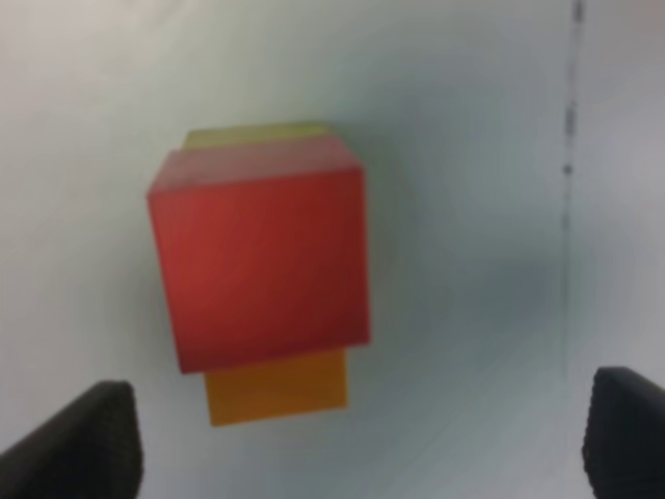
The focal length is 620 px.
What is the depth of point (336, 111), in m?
0.196
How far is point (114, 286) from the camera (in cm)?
20.2
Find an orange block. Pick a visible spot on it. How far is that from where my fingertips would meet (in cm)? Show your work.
Where the fingertips would meet: pixel (354, 414), depth ~ 12.0 cm
Orange block: pixel (306, 384), depth ~ 17.2 cm
Forward = object depth - fingertip depth = 17.2 - 12.0 = 5.2 cm
Right of the fingertips ~ -1.1 cm
Down from the fingertips ~ 0.5 cm
Distance = sqrt(forward**2 + right**2 + down**2) = sqrt(5.2**2 + (-1.1)**2 + 0.5**2) = 5.3 cm
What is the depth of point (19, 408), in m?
0.209
